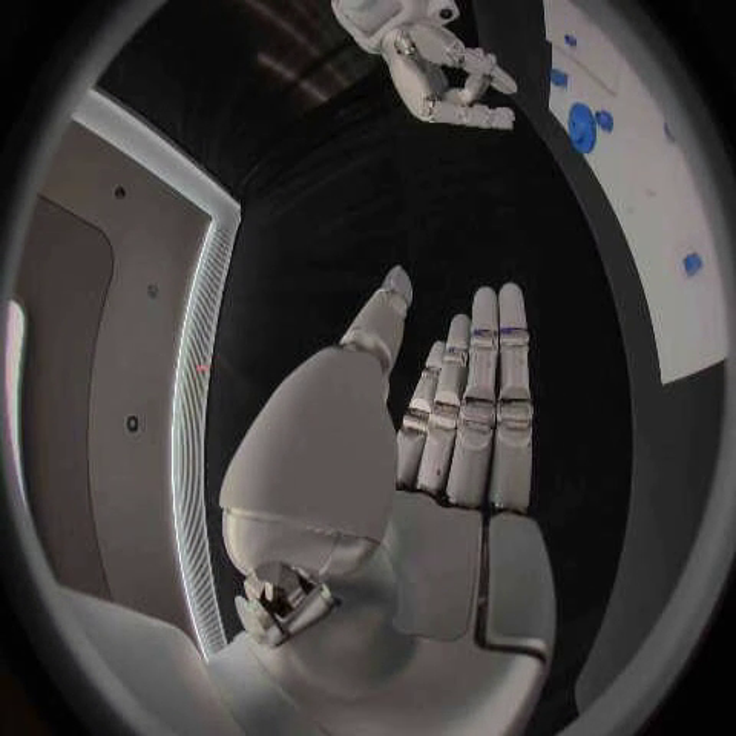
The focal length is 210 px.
How far off is point <220, 333> from point <491, 209> in metres? Return JSON.
Answer: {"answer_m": 1.389}
How far off is point <367, 220> from point <491, 180> in metres? Return JSON.
Answer: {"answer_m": 0.498}
How far off is point <226, 338> from point <367, 247> in metres? Return JSON.
Answer: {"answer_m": 0.852}
Distance of point <491, 209> from the lens in metres? Return JSON.
Answer: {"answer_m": 0.562}
camera distance: point <220, 333> less than point <206, 482>? Return JSON.
Answer: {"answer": false}
Can you tell how far point <367, 247> is from the camera in metres? Return JSON.
Answer: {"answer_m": 0.723}
How far from the camera would you say point <491, 180> is in metres? Return JSON.
Answer: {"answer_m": 0.574}
Please tell me whether point <367, 220> or point <226, 338> is farther from the camera. Return JSON.
Answer: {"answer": "point <226, 338>"}
